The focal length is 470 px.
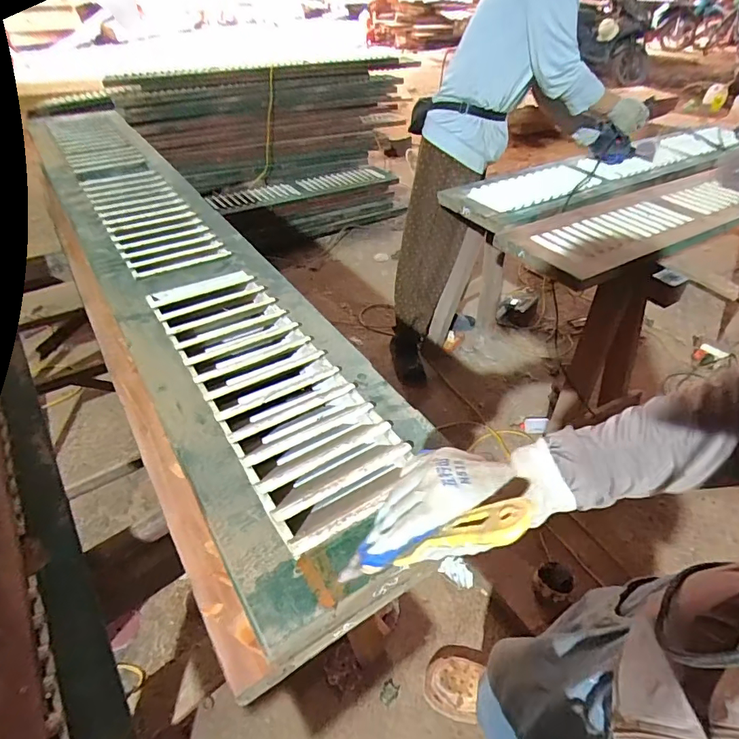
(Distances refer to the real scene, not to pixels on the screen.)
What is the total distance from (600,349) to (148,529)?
1249mm

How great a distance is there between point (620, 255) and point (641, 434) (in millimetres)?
951

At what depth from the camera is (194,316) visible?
732 millimetres

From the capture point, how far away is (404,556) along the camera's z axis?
0.367m

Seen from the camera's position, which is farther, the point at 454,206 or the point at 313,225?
the point at 313,225

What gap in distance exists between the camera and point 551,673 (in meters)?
0.544

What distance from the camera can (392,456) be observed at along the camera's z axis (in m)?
0.536

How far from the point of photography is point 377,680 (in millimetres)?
1125

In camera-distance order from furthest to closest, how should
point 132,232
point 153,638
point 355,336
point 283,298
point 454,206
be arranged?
point 355,336 > point 454,206 > point 153,638 > point 132,232 > point 283,298

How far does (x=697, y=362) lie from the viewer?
6.397ft

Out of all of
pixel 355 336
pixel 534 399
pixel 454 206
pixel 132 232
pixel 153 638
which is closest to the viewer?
pixel 132 232

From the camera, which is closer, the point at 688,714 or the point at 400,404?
the point at 688,714

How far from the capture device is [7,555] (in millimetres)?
589

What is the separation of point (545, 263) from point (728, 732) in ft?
3.400

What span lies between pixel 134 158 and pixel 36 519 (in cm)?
92.0

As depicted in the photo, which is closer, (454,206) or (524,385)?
(454,206)

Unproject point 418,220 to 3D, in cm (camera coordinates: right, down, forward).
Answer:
(16.6, -50.9, 158.8)

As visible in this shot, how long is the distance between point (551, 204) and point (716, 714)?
4.632 feet

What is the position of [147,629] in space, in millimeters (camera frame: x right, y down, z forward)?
(-573, 671, 1201)

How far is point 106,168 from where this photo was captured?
1151 mm

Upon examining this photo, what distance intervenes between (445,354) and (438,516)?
1625 mm

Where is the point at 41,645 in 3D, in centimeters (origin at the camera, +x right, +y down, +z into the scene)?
(-38.4, 32.2, 54.3)

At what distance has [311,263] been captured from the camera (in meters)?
2.471
